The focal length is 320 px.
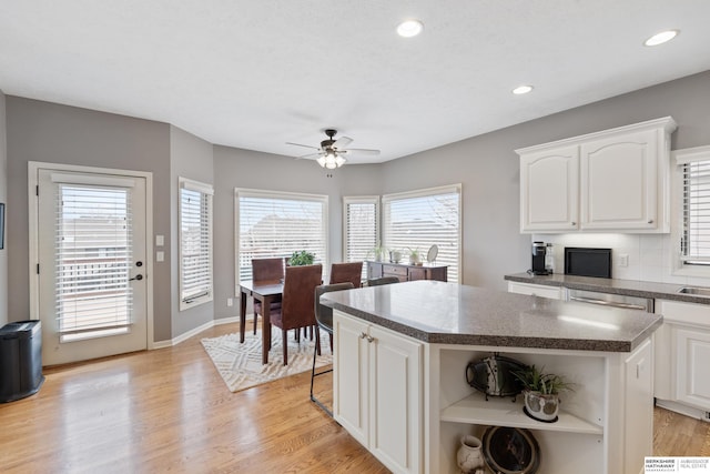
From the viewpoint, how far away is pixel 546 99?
126 inches

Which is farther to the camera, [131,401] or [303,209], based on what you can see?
[303,209]

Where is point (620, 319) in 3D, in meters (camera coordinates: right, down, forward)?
(1.30, 0.40, 1.58)

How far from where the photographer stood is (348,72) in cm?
267

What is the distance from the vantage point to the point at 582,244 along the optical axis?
3.35 meters

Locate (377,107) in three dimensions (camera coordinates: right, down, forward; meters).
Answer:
(0.24, -1.36, 3.40)

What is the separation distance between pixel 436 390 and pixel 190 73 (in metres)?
2.96

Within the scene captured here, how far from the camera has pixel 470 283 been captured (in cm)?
450

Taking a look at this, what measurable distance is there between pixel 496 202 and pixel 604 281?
1.55 meters

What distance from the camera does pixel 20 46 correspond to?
2305 mm

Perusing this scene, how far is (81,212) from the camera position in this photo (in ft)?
11.2

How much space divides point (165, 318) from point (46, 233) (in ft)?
4.77

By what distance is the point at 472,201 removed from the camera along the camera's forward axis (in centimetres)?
446

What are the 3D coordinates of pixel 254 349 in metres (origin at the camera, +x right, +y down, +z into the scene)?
(-1.18, 1.32, 3.82)

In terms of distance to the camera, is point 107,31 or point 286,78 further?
point 286,78

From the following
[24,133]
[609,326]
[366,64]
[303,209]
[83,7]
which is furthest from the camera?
[303,209]

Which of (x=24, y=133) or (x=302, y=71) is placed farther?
(x=24, y=133)

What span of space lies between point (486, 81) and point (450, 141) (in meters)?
1.84

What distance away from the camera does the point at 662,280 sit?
2848 millimetres

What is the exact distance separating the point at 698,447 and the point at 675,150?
2258 mm

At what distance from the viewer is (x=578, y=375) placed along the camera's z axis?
1.45m

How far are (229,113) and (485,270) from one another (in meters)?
3.69

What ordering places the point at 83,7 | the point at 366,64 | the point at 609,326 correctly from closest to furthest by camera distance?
the point at 609,326 < the point at 83,7 < the point at 366,64
